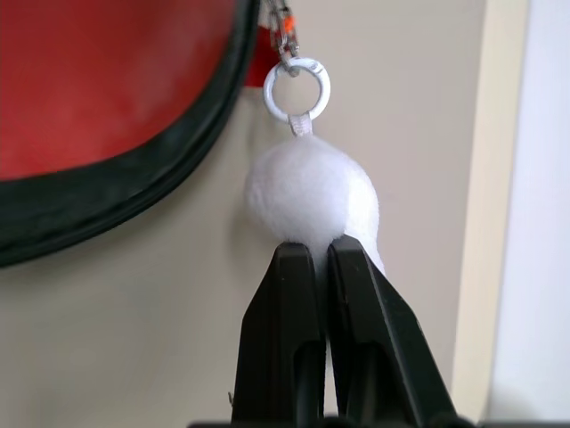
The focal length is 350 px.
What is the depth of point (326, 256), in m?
0.084
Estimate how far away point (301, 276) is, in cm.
7.2
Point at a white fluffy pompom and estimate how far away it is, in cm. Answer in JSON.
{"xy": [309, 193], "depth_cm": 8.9}
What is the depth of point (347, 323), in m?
0.064
